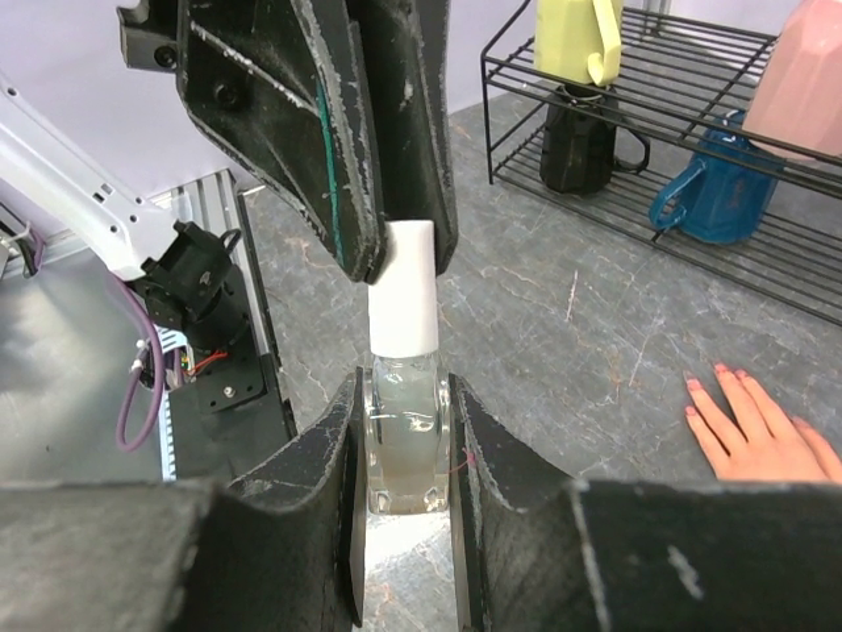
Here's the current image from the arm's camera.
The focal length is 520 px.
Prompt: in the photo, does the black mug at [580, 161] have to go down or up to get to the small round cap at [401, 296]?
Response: down

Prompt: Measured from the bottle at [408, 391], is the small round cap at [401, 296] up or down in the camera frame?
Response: up

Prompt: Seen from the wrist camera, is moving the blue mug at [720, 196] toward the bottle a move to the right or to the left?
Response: left

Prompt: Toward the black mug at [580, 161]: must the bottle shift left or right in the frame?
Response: right

